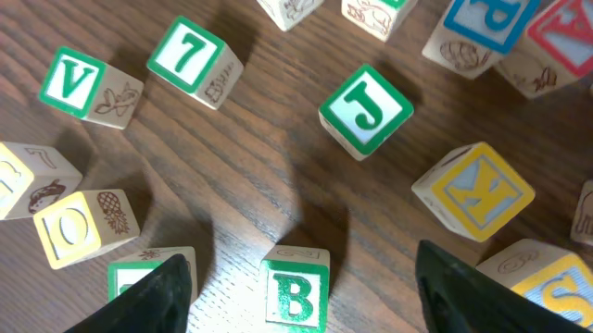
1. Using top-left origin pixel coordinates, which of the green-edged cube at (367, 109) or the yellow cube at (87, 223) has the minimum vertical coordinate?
the green-edged cube
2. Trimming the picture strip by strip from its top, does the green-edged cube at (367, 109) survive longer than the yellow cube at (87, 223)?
no
